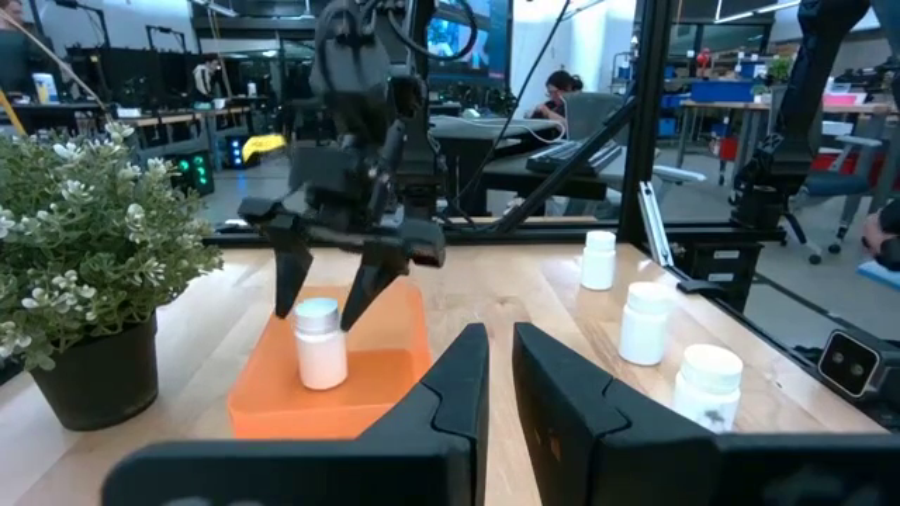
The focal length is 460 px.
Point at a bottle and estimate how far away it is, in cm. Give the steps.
Pixel: (319, 336)
Endpoints: (315, 298), (326, 388)
Span in the image = sqrt((326 - 315)^2 + (388 - 298)^2) = 91 px
True span: about 7.9 cm
Depth = focal length * true span / span in the image = 460 * 7.9 / 91 = 39.9 cm
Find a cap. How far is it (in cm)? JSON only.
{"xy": [710, 364], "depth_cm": 30.9}
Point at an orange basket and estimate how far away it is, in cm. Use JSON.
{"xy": [288, 413], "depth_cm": 27.7}
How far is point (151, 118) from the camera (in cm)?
428.5
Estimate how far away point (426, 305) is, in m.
0.55
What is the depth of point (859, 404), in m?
0.37
